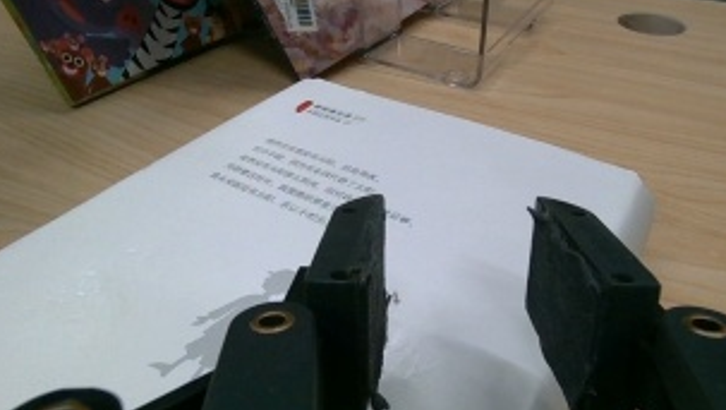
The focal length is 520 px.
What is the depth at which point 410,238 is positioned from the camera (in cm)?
14.6

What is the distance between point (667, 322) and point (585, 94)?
0.259 meters

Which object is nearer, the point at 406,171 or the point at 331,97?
the point at 406,171

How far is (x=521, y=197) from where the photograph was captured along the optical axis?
15.8 centimetres

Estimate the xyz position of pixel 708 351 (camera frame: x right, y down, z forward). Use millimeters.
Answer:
(42, 18, 58)

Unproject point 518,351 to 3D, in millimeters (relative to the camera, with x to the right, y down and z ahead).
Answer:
(36, 33, 115)

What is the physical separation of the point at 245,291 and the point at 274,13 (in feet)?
0.680

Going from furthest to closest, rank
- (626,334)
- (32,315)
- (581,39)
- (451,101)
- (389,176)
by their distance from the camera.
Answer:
1. (581,39)
2. (451,101)
3. (389,176)
4. (32,315)
5. (626,334)

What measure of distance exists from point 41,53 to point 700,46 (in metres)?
0.405

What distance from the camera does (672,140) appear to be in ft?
0.821

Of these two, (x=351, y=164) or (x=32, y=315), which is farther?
(x=351, y=164)

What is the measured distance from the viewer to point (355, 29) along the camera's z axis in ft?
1.083

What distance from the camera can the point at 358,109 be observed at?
208 mm

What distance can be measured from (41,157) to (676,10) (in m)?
0.451

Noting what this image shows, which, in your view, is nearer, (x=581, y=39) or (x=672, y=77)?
(x=672, y=77)

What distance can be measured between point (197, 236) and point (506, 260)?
0.286ft

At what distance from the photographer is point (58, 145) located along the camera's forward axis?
0.276 meters

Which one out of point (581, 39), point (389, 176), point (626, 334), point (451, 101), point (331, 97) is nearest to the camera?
point (626, 334)

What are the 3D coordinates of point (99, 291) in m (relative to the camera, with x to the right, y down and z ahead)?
(-0.067, 0.022, 0.139)

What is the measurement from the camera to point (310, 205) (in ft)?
0.528

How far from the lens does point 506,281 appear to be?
0.431 ft

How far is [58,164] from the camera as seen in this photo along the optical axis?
0.263 metres
